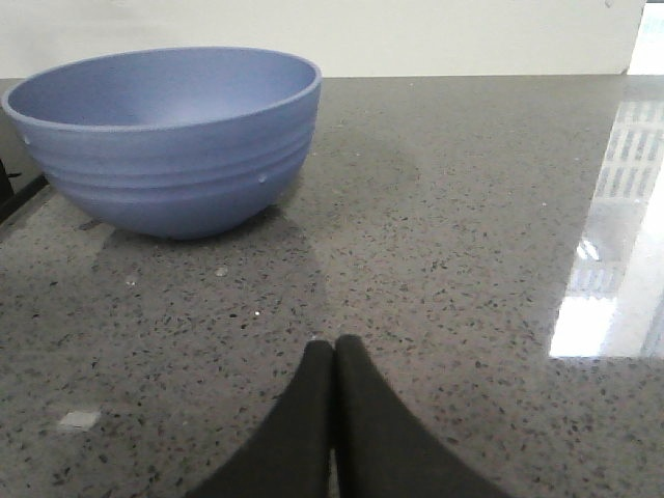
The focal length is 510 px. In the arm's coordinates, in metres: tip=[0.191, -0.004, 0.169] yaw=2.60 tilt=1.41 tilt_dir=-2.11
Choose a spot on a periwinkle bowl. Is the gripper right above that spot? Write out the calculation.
Periwinkle bowl: at (167, 140)
Going straight down, the gripper lands: below the image
Error right in the image ≈ -0.062 m
Error up in the image ≈ 0.103 m
Image right, in the arm's axes = (cos(yaw), sin(yaw)) = (cos(2.60), sin(2.60)) = (-0.857, 0.516)
Image up, in the arm's axes = (-sin(yaw), cos(yaw)) = (-0.516, -0.857)
Move = error right × image right + error up × image up = -0.062 × (-0.857, 0.516) + 0.103 × (-0.516, -0.857) = (0.000, -0.120) m
Goal = tip + move = (0.191, -0.004) + (0.000, -0.120) = (0.191, -0.124) m
Distance to move = √(0.000² + (-0.120)²) = 0.120 m
Lined up (within 0.02 m)? 0.120 ≥ 0.02, so no
